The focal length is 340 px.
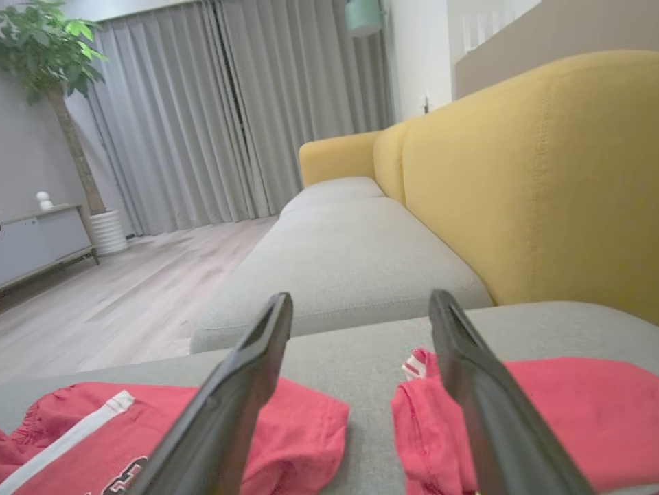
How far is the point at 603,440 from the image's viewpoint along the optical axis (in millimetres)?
178

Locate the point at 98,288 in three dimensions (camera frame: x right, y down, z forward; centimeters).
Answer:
(-143.4, 25.8, 218.2)

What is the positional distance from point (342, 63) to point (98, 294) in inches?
112.37

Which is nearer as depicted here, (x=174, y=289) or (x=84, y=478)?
(x=84, y=478)

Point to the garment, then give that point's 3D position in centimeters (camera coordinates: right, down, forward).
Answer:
(88, 439), at (-18.6, 14.8, 25.7)

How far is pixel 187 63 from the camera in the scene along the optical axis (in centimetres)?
343.4

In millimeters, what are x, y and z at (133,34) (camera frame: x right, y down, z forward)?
(-1817, -1980, 3377)

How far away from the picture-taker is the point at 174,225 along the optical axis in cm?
382.2

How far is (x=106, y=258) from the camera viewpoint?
299.7 centimetres

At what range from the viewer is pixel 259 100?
3.495m

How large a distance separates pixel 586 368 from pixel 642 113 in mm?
416

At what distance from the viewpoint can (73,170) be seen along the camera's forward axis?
10.528 ft

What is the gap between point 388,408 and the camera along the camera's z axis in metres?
0.274

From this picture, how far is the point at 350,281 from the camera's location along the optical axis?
632 mm

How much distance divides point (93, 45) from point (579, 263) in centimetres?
420.5

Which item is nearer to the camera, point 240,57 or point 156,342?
point 156,342

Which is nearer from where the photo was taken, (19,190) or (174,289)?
(174,289)

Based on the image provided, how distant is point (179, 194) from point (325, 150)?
1845 millimetres
